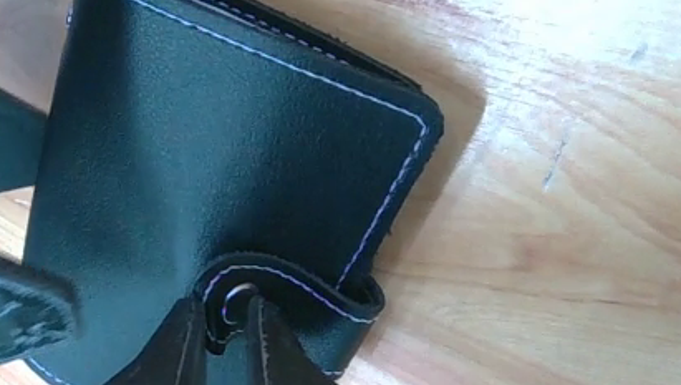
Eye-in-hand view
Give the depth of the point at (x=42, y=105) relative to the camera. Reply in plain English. The camera is separated from the point at (x=42, y=105) by 19.6 cm.
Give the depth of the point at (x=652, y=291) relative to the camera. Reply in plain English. The camera is separated from the point at (x=652, y=291) by 12.7 cm.
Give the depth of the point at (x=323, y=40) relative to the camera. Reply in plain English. The camera is separated from the point at (x=323, y=40) by 13.5 cm.
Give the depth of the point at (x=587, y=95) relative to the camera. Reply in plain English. The camera is separated from the point at (x=587, y=95) by 12.5 cm.
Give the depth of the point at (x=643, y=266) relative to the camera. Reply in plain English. The camera is separated from the point at (x=643, y=266) by 12.7 cm.
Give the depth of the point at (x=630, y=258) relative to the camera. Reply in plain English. The camera is separated from the point at (x=630, y=258) by 12.7 cm.
